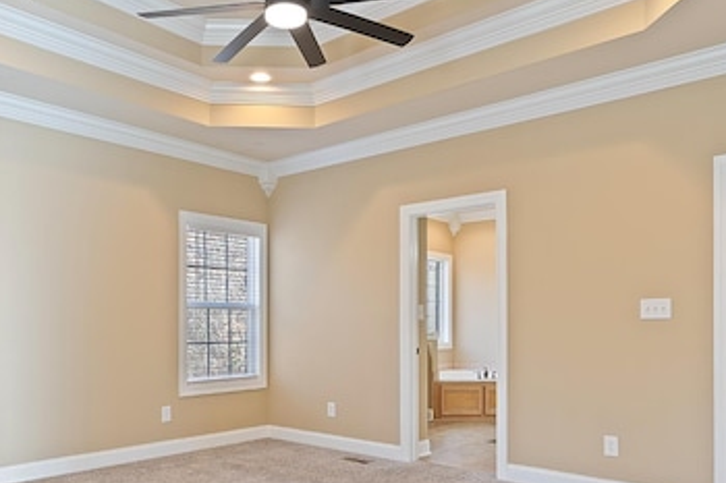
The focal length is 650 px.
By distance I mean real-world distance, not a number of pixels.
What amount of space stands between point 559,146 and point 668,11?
1.23 metres

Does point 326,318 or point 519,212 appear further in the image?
point 326,318

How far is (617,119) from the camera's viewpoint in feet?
14.7

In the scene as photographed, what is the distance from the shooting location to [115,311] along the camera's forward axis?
4993 millimetres

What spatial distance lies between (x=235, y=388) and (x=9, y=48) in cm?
330

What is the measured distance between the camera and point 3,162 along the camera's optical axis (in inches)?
176

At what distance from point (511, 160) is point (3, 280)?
12.2ft

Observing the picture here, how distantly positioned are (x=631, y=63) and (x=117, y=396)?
14.1 ft

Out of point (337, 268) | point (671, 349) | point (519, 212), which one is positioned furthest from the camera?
point (337, 268)

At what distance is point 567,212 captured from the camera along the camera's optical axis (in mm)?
4602

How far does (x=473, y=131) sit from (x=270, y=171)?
2131 millimetres

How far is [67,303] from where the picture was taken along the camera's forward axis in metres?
4.70

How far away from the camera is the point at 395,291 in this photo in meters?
5.45

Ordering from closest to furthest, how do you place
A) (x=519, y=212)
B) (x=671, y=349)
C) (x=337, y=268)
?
(x=671, y=349)
(x=519, y=212)
(x=337, y=268)

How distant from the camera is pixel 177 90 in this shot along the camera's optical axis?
16.2 feet

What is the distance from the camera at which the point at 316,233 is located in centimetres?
602

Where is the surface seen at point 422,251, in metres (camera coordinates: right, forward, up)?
(0.49, 5.58, -0.11)

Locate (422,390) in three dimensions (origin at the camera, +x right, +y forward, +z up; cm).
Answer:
(49, 541, -127)

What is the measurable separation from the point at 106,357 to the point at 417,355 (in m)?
2.51

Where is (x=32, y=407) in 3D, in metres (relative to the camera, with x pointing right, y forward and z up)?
(-2.39, 4.40, -1.20)

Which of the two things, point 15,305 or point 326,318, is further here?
point 326,318

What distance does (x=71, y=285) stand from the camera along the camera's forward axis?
15.6ft

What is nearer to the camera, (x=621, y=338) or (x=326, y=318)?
(x=621, y=338)
